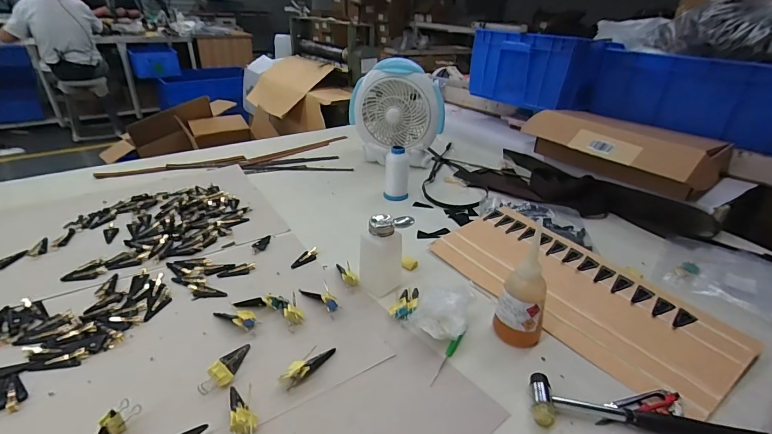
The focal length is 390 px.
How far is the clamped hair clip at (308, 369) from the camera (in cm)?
49.3
